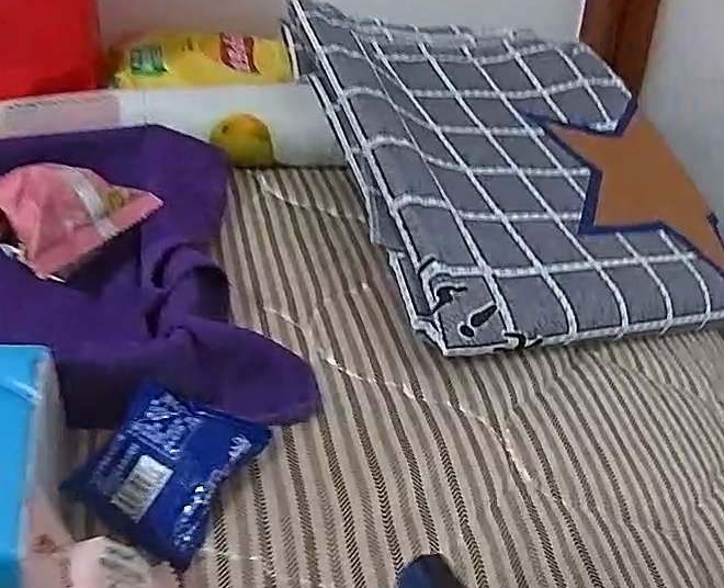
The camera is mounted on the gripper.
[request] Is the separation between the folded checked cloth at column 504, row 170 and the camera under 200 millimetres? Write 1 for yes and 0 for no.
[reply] 0
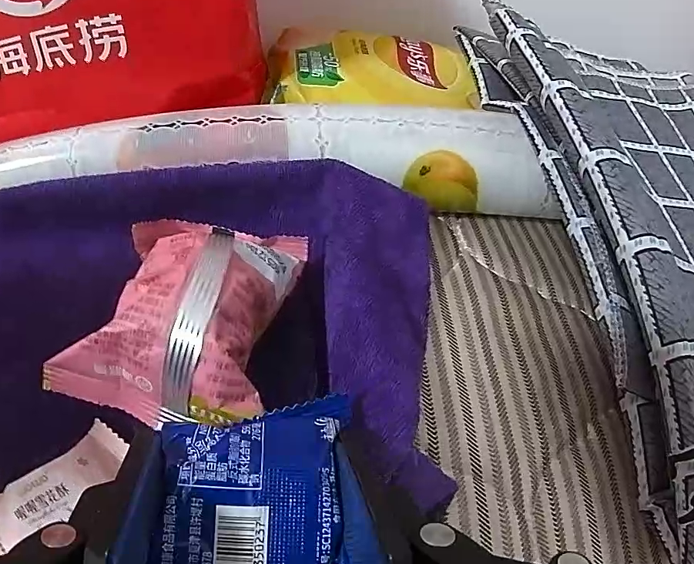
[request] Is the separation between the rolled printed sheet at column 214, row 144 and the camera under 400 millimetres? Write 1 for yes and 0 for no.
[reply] 1
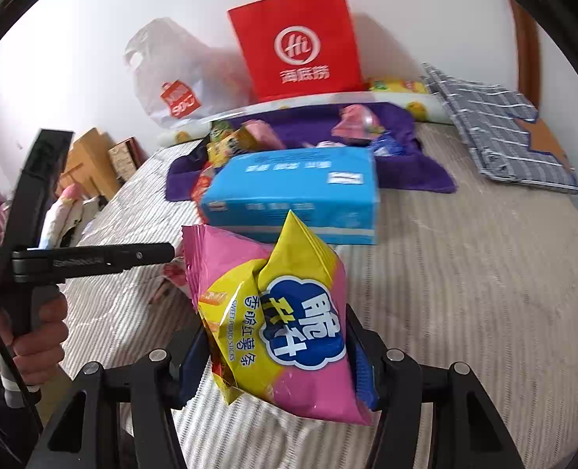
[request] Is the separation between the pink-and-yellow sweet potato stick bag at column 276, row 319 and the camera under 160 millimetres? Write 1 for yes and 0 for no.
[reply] 1
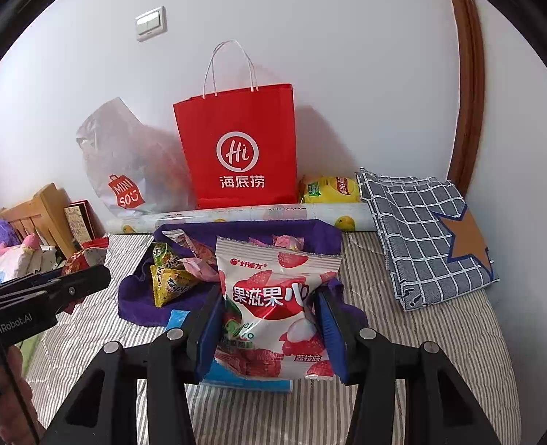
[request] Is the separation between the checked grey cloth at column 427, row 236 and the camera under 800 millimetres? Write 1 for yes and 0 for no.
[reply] 1
